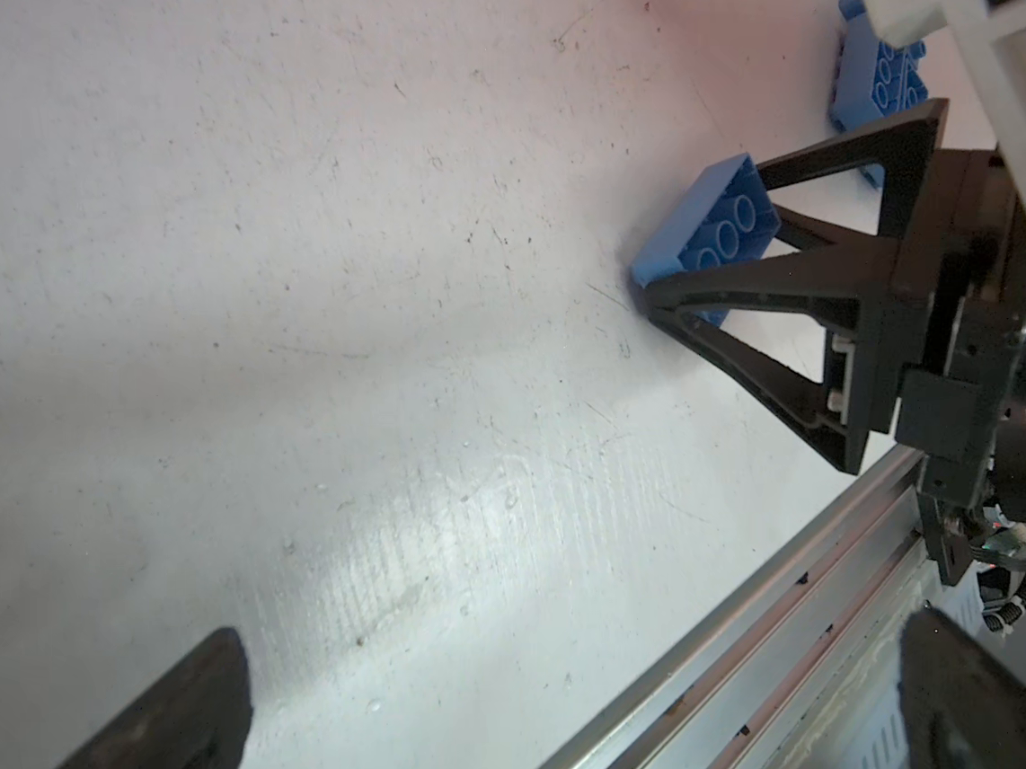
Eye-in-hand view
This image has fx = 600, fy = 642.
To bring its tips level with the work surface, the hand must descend 7.2 cm.
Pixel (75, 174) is 0.0 cm above the work surface.
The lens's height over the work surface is 15.1 cm.
